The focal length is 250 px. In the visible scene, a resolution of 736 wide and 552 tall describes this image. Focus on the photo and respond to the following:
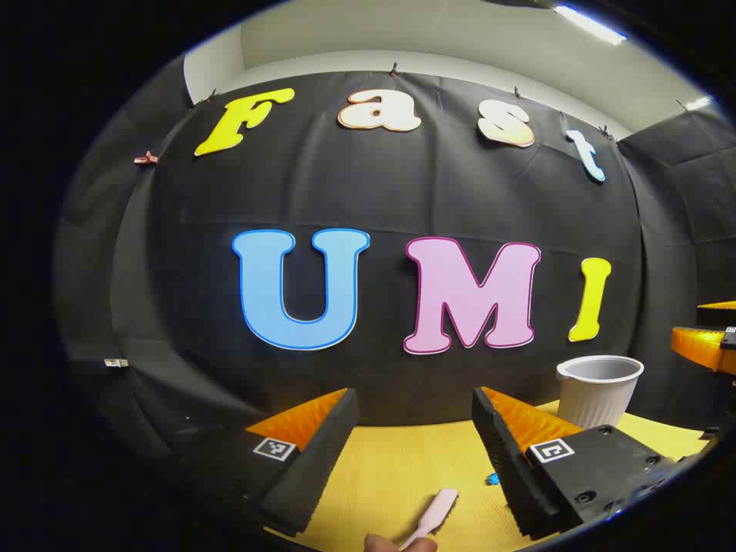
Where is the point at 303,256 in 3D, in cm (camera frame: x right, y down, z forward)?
(-13.5, -4.6, 50.2)

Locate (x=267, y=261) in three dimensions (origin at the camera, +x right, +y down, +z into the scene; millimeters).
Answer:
(-219, -36, 497)

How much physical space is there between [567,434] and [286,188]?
0.602 m

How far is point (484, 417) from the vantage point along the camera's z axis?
9.5 centimetres

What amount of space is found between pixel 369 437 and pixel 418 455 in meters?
0.148

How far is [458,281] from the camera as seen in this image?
1.622 feet

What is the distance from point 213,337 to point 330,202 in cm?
46.8

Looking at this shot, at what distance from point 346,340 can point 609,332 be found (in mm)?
836

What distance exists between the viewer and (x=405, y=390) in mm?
517

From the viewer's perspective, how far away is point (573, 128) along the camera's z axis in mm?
506

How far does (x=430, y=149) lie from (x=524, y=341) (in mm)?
582

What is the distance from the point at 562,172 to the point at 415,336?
0.681 metres

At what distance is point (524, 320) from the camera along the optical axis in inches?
19.30

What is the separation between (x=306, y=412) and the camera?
0.341 feet

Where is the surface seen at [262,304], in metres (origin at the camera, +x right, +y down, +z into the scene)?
(-0.233, 0.069, 0.499)

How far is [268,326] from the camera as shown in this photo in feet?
1.645

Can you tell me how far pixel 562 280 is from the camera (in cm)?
49.1

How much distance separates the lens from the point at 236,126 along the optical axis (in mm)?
535
